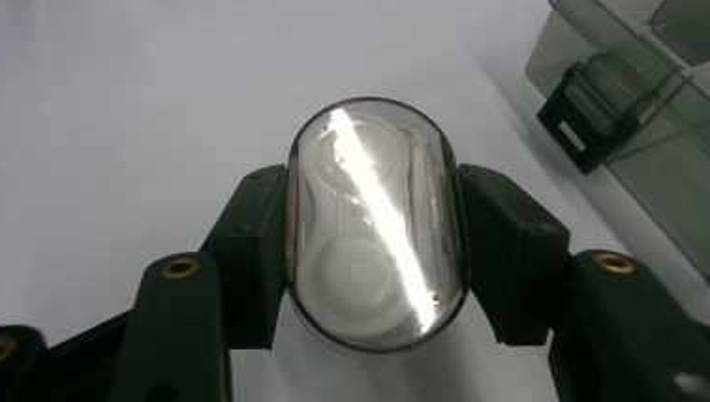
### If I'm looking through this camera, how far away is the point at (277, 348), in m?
0.114 metres

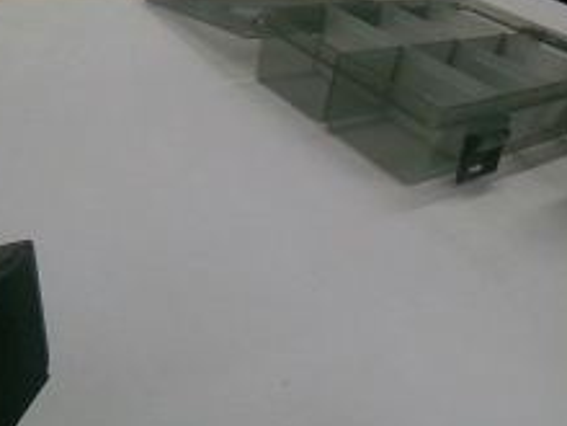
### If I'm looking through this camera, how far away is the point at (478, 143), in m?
0.266 metres

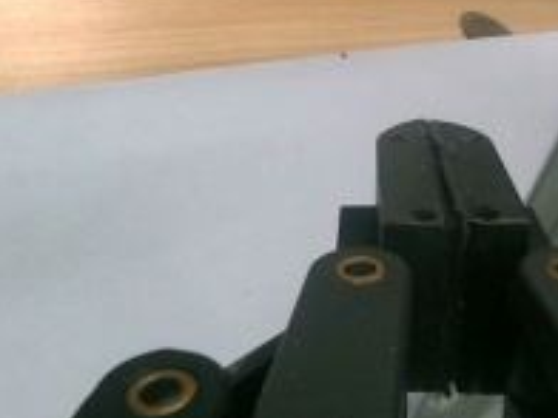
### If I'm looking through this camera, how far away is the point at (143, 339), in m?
0.176 metres

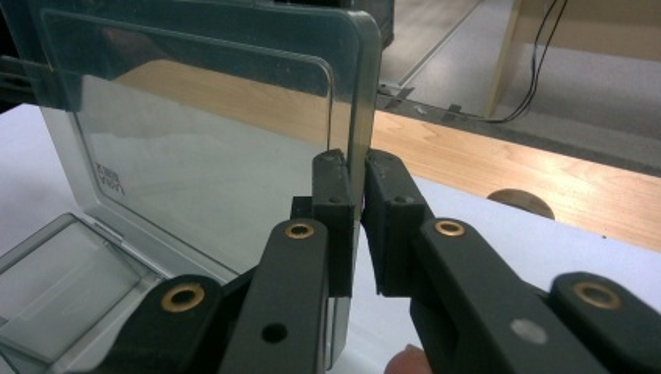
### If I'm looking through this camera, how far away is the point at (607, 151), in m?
1.238 metres

